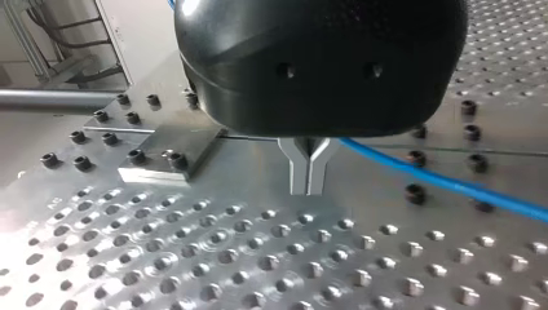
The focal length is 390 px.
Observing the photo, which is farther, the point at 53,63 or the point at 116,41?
the point at 53,63

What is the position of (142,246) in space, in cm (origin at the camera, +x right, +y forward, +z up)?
(-6.8, 19.8, -4.0)

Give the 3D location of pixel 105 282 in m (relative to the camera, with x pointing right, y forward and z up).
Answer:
(-0.080, 0.182, -0.053)

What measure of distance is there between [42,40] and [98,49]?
0.251m

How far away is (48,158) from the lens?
281 mm

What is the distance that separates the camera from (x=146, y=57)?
1704 millimetres

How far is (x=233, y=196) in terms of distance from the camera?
0.720ft

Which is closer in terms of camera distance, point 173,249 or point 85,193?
point 173,249

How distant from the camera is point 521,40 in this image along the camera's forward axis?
1.093ft

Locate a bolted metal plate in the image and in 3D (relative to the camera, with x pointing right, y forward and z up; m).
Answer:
[172, 151], at (-0.070, 0.258, 0.010)

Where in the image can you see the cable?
(454, 185)

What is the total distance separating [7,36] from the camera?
2.152 m

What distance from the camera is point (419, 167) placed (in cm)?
21.7

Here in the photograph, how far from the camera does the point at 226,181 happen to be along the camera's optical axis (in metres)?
0.231

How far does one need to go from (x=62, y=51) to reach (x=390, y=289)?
2224 mm

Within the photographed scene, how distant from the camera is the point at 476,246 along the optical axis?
0.170 metres

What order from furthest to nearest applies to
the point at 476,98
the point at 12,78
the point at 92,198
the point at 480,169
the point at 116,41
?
the point at 12,78
the point at 116,41
the point at 476,98
the point at 92,198
the point at 480,169

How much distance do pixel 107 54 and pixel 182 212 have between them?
204.5 centimetres
